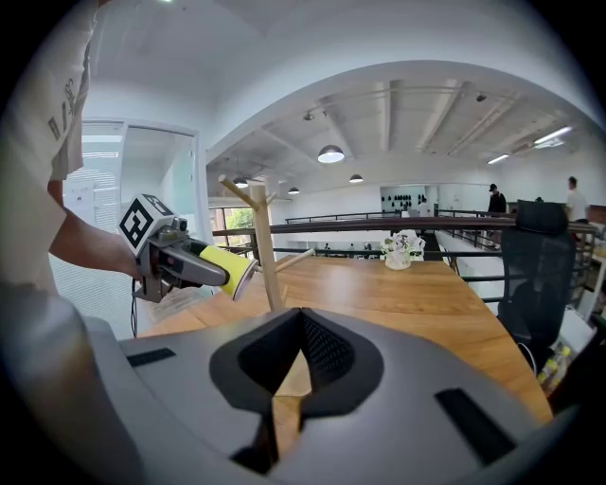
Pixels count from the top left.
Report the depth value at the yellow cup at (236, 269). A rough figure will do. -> 19 centimeters
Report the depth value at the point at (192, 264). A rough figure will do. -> 15 centimeters
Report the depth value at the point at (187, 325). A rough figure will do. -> 34 centimeters
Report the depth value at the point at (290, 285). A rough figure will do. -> 61 centimeters
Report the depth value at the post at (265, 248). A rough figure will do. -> 20 centimeters
